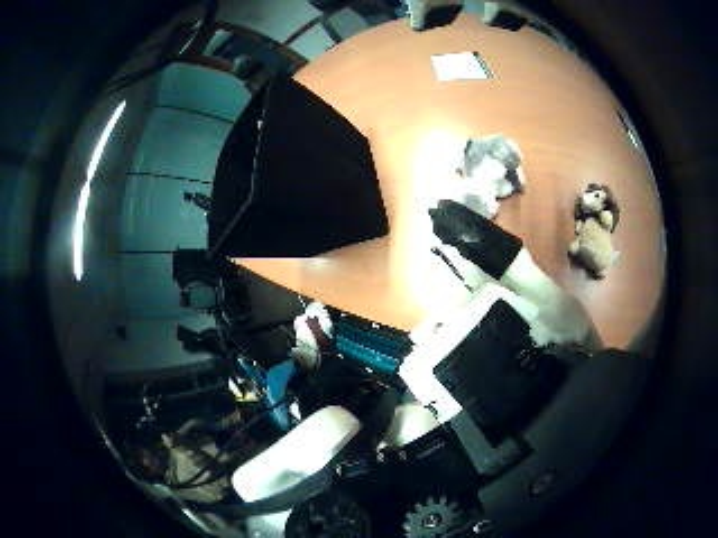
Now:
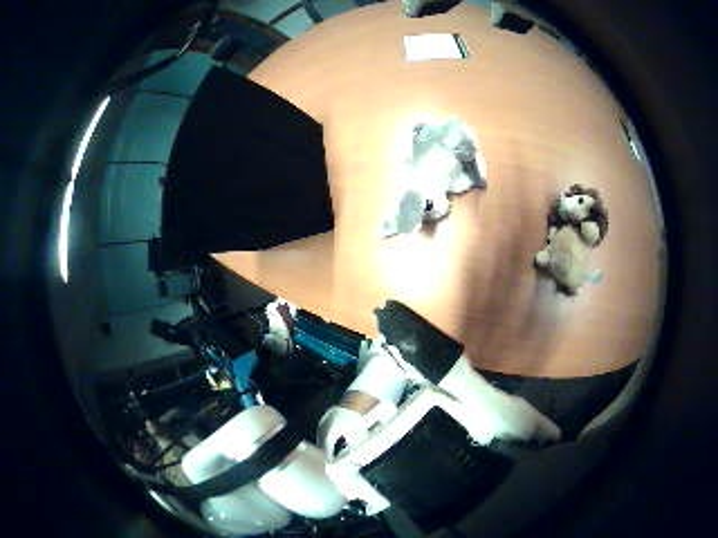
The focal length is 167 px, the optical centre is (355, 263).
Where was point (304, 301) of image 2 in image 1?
[354, 303]
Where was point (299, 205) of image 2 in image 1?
[363, 209]
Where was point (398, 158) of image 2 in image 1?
[445, 168]
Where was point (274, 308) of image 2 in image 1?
[303, 321]
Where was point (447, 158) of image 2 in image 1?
[496, 167]
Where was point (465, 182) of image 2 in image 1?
[508, 188]
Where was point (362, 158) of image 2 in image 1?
[411, 169]
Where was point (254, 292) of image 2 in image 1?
[280, 306]
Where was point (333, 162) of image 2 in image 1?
[382, 174]
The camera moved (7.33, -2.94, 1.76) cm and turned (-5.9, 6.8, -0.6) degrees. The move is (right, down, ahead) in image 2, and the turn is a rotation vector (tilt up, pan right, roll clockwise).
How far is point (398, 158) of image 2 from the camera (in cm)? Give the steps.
Same point in image 1: (445, 168)
Lens distortion: too large to triangulate
Depth ≈ 26.2 cm
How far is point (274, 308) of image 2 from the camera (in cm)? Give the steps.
Same point in image 1: (303, 321)
Lens distortion: small
With the camera's turn undone = (303, 321) rotated by (5.9, -6.8, 0.6) degrees = (282, 304)
Disparity in x = 282 - 274 = 8 px, too small to triangulate
Depth ≈ 114.3 cm
